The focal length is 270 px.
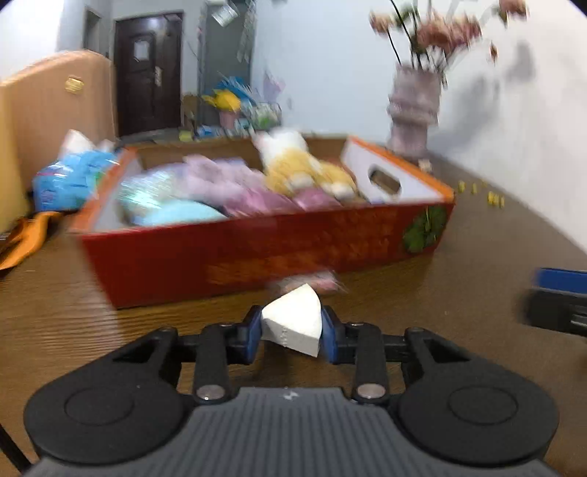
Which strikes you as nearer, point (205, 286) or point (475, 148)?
point (205, 286)

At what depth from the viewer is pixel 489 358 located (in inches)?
6.47

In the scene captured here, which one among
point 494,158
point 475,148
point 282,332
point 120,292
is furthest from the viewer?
point 475,148

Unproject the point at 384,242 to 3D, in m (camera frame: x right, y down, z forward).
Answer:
(0.081, -0.002, 0.233)

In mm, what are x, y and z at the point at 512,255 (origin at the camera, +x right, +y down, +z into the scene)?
(312, 15, 296)

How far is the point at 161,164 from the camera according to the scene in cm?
33.3

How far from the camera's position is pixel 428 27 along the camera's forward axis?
335mm

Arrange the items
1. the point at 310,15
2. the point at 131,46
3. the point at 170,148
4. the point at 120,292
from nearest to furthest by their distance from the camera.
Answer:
the point at 120,292, the point at 170,148, the point at 310,15, the point at 131,46

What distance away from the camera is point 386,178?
34.2 cm

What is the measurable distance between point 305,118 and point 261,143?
1.455 m

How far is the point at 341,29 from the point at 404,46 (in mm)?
516

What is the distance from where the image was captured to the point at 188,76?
364.2 centimetres

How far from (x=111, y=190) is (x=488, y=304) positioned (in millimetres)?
367

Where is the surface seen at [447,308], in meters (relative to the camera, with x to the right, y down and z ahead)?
(0.138, 0.056, 0.212)

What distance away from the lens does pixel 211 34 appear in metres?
2.135

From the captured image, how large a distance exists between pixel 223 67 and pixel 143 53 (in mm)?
2146

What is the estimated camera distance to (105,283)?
16.2 centimetres

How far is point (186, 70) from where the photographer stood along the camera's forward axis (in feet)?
11.720

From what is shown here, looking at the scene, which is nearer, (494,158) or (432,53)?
(432,53)

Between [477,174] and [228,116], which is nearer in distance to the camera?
[477,174]

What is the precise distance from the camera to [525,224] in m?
0.393

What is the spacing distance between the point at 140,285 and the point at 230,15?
3127mm

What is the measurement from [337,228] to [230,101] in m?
2.541
